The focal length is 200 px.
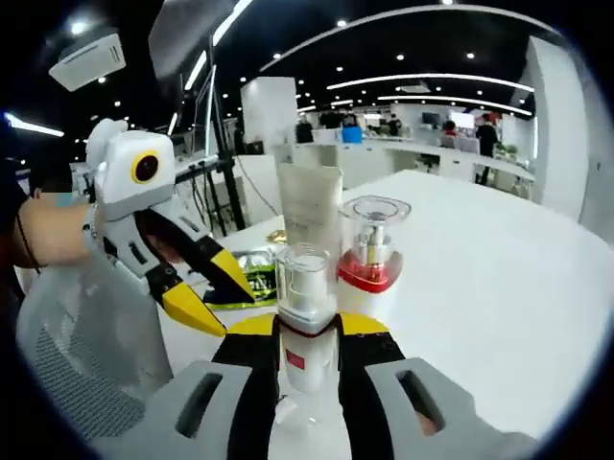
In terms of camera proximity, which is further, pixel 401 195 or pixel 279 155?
pixel 279 155

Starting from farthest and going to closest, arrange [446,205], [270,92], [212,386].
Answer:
[270,92]
[446,205]
[212,386]

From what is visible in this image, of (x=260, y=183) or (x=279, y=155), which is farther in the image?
(x=279, y=155)

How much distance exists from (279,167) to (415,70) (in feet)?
18.005

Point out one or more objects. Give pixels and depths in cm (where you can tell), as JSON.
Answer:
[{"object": "thin wristband", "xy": [28, 244]}, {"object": "red-collared bottle", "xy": [373, 251], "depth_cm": 11.3}, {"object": "clear-capped bottle", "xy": [304, 321]}]

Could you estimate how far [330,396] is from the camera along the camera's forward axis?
122 millimetres

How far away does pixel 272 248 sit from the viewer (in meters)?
0.395

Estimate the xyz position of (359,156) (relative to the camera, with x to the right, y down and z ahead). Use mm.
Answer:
(715, -993, 2702)

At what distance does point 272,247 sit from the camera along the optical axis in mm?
398

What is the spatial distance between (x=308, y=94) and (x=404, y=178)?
555.1 cm

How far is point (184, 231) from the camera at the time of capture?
15.1cm

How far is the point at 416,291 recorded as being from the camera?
25.1cm

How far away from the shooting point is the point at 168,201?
162 mm

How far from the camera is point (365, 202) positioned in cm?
12.2

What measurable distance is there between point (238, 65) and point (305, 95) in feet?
7.901

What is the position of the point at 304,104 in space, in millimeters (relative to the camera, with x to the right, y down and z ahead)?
(-123, -3479, 5054)

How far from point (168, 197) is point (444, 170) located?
2.413 metres

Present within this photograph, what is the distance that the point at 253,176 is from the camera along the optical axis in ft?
6.539
